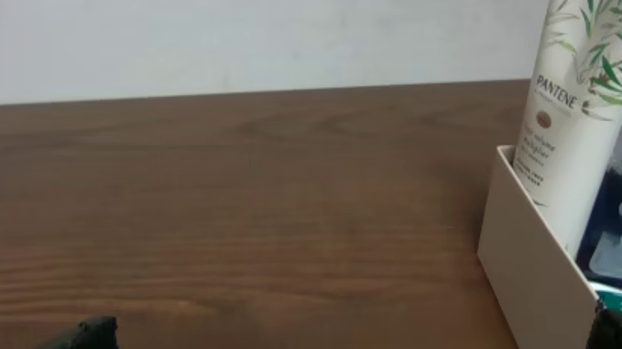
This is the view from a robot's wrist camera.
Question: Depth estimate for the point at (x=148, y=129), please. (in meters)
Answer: Roughly 0.543 meters.

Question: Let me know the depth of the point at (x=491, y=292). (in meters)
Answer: Roughly 0.323 meters.

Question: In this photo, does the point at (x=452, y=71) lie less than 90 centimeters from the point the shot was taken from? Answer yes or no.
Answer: Yes.

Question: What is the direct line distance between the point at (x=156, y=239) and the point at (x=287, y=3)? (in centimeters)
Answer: Roughly 31.5 centimeters.

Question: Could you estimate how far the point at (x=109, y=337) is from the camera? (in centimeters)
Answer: Roughly 9.4 centimeters.

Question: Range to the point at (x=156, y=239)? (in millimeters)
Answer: Roughly 387 millimeters.

